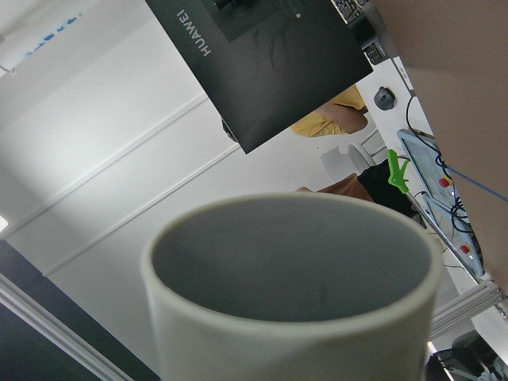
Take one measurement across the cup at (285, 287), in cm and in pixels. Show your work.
Physical span ≈ 8.5 cm
Edges: (146, 287), (438, 287)
Apparent span = 438 - 146 = 292 px
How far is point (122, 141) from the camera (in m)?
2.597
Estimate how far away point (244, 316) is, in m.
0.149
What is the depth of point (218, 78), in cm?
76.4
